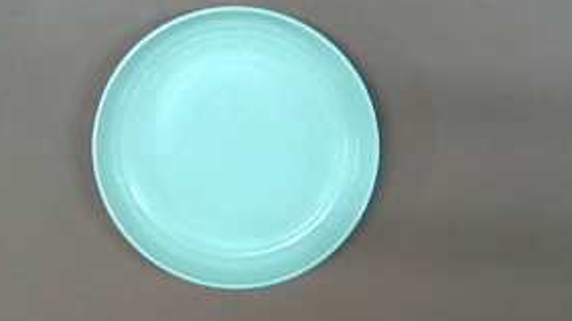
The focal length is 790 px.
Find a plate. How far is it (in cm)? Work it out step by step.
Pixel: (234, 149)
Opposite edges: (90, 148), (380, 148)
Size in the image = 380 − 90 = 290 px
True size ≈ 20.1 cm
Depth = focal length × true size / size in the image = 790 × 20.1 / 290 = 54.8 cm
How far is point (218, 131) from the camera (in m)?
0.563
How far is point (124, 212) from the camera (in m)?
0.561
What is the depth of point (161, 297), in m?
0.599
